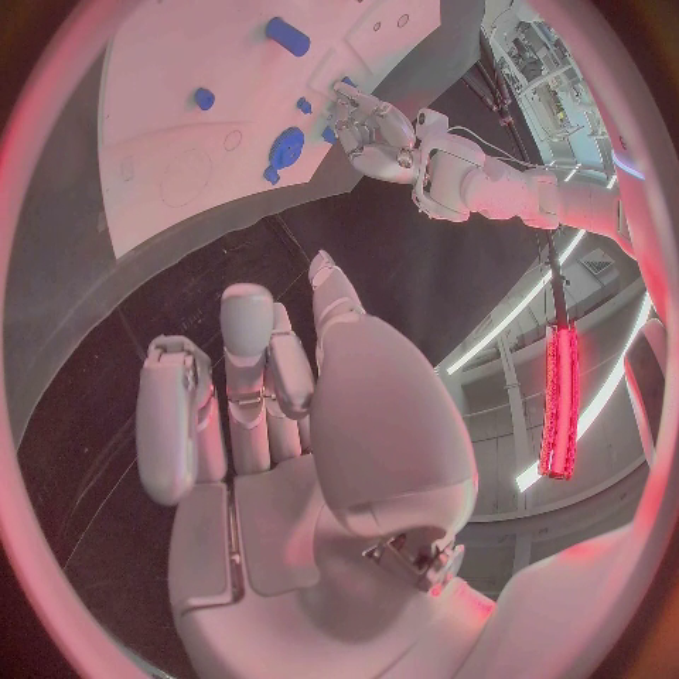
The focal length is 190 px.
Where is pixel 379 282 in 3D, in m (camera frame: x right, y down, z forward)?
(0.267, -0.264, 1.074)

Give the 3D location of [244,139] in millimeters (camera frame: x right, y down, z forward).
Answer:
(-106, -188, 163)

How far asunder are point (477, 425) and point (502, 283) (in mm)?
2030

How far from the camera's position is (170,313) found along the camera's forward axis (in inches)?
21.18

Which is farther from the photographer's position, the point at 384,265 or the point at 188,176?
the point at 384,265

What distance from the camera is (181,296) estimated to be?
0.566m

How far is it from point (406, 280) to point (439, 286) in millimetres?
215

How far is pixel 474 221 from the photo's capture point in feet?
2.826

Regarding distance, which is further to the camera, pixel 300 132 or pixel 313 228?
pixel 313 228

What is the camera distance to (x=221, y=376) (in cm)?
64.7

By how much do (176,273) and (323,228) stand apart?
0.730 meters

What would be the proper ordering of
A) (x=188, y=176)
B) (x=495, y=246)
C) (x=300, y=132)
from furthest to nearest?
(x=495, y=246) > (x=300, y=132) > (x=188, y=176)

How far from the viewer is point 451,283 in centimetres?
102.8

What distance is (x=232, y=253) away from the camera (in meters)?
0.692

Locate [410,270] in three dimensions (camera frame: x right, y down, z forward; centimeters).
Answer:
(44.6, -31.6, 102.9)

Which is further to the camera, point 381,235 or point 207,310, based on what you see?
point 381,235

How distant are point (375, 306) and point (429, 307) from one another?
344mm

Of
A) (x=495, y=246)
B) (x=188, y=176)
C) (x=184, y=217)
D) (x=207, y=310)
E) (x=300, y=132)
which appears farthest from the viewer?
(x=495, y=246)

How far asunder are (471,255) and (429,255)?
0.294 meters

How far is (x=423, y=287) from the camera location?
1060mm

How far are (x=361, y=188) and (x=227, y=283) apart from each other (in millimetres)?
735

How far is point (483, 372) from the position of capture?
2586 mm

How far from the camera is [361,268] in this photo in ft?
3.436
